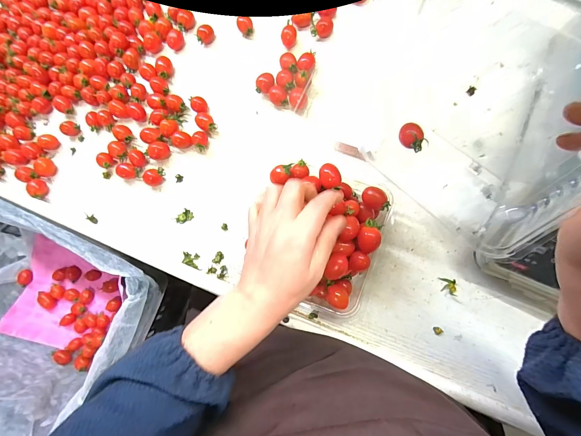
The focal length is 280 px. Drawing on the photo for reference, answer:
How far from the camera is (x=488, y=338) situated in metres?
0.351

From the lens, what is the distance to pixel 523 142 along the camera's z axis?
22.7 centimetres

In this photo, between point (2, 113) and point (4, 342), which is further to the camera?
point (4, 342)

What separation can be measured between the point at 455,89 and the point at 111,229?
47.5 cm

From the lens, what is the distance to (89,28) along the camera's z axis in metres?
0.471

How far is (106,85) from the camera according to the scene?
460 mm

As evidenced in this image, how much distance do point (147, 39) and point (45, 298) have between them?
0.549 metres

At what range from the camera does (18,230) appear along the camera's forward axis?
1.894 ft

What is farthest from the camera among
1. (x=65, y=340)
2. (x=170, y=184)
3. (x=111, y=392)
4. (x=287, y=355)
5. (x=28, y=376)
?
(x=65, y=340)

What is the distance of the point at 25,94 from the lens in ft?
1.531

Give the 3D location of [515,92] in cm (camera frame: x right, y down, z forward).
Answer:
(17.0, -9.5, 21.1)

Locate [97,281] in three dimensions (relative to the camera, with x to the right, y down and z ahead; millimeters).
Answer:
(-409, 135, 592)

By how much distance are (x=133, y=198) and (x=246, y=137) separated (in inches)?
7.85

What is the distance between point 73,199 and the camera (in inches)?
17.43

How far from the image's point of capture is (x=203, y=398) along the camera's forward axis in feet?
0.768

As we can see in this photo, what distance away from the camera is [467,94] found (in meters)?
0.239

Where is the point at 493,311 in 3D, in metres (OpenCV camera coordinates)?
(0.259, 0.119, 0.357)

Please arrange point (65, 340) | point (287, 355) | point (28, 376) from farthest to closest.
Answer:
1. point (65, 340)
2. point (28, 376)
3. point (287, 355)

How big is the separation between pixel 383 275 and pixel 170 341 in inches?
10.53

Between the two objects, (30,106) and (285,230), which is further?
(30,106)

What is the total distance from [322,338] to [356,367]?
0.198 ft

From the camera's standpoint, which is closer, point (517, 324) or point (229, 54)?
point (517, 324)

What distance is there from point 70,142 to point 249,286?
423mm
